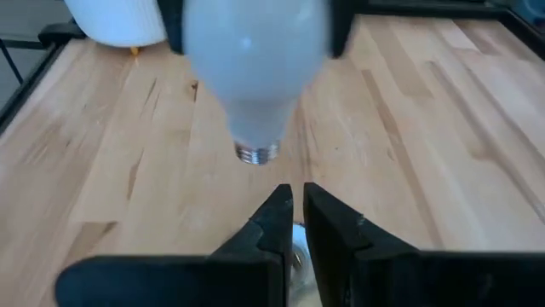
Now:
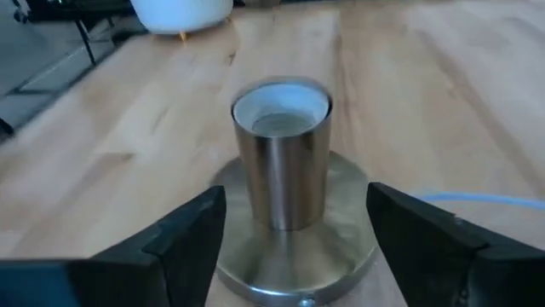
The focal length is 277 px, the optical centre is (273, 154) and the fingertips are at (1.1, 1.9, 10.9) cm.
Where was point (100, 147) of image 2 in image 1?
[75, 214]
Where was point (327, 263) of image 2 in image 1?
out of view
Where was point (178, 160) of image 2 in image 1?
[164, 231]
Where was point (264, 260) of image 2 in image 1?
out of view
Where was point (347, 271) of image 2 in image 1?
out of view
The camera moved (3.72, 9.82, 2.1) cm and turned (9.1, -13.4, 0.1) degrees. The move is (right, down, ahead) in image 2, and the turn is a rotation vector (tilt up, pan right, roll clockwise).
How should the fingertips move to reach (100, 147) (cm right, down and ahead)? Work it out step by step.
In image 1: (75, 214)
Lens distortion: small
With the camera's turn undone = (75, 214) rotated by (-9.1, 13.4, -0.1) degrees = (154, 252)
Shift in y = 252 - 147 = 105 px
Pixels from centre = 252 - 154 = 98 px
Depth = (focal length · move down - pixels from centre · move ahead) / shift = (277 · 9.82 - 98 · 2.1) / 105 = (2720.14 - 205.8) / 105 = 2514.34 / 105 = 23.9 cm
Right of the camera ≈ -15.1 cm
Down from the camera ≈ -0.6 cm
Offset = (right, down, depth) - fingertips = (-15.1, -0.6, 23.9) - (1.1, 1.9, 10.9) = (-16.2, -2.5, 13.0) cm
Between the fingers? no
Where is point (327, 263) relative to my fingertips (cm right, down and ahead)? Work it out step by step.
In image 1: out of view, so can't triangulate
Estimated depth ≈ 13.7 cm
Right of the camera = (x - centre x) · depth / focal length = (327 - 273) · 13.7 / 277 = 2.7 cm
Down from the camera = (y - centre y) · depth / focal length = (263 - 154) · 13.7 / 277 = 5.4 cm
Offset = (right, down, depth) - fingertips = (2.7, 5.4, 13.7) - (1.1, 1.9, 10.9) = (1.6, 3.5, 2.8) cm
Between the fingers? no
